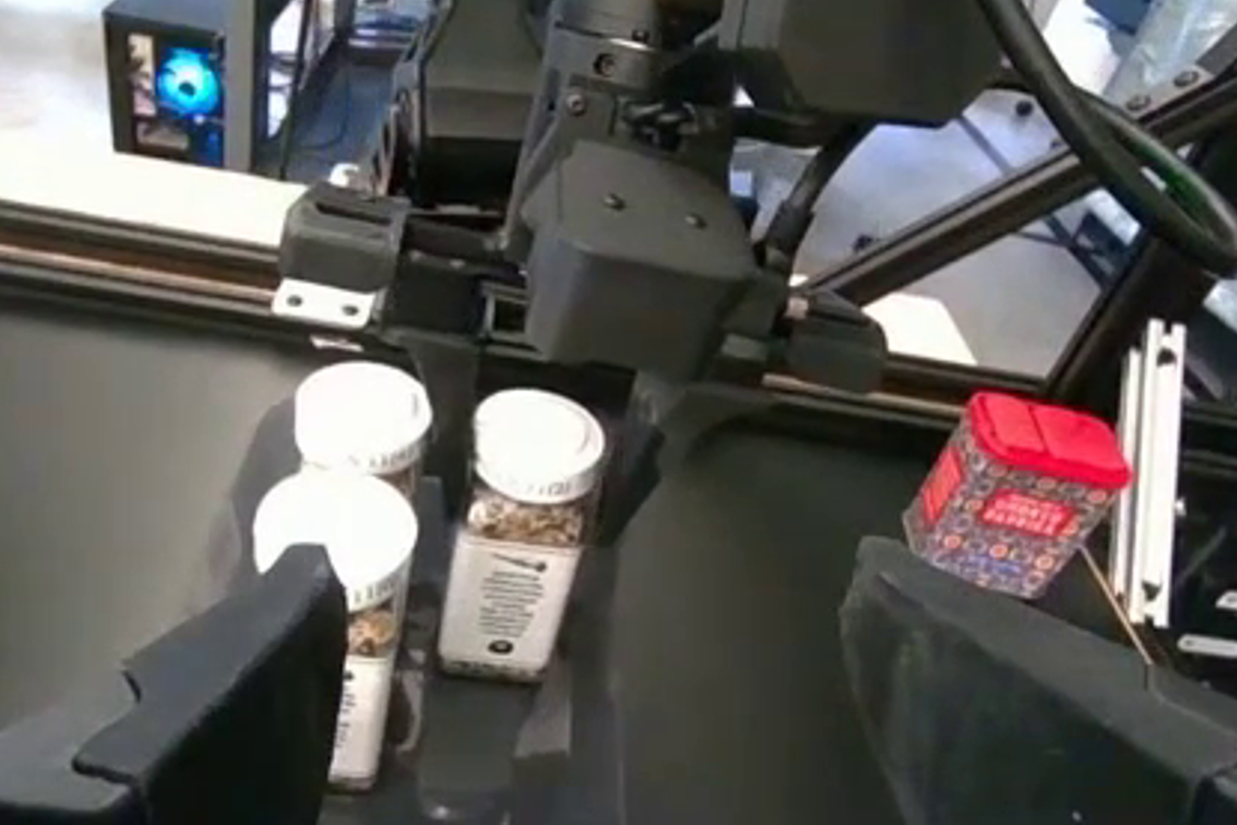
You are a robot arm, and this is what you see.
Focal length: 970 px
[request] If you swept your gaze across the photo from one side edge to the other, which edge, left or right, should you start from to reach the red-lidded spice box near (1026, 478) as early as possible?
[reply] right
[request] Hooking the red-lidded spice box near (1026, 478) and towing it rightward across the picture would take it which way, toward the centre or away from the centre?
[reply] away from the centre
